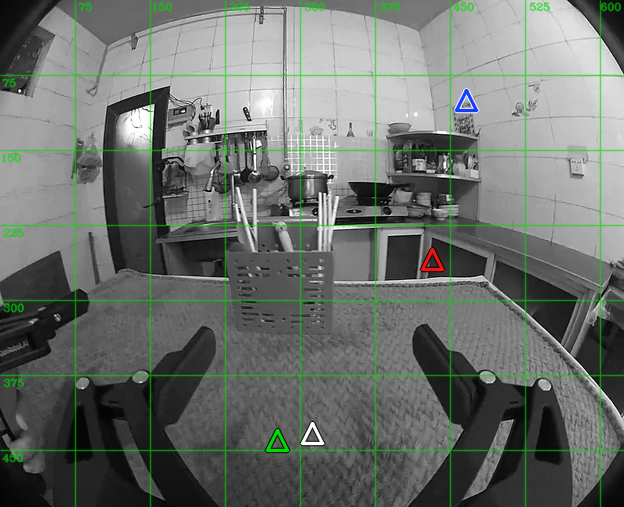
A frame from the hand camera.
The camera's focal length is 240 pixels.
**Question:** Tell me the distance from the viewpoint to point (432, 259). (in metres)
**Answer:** around 1.31 metres

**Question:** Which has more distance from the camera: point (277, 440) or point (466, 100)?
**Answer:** point (466, 100)

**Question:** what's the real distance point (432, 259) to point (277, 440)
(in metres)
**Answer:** around 1.36 metres

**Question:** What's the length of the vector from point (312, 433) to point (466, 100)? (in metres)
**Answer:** around 2.16 metres

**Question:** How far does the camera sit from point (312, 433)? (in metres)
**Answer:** around 0.19 metres

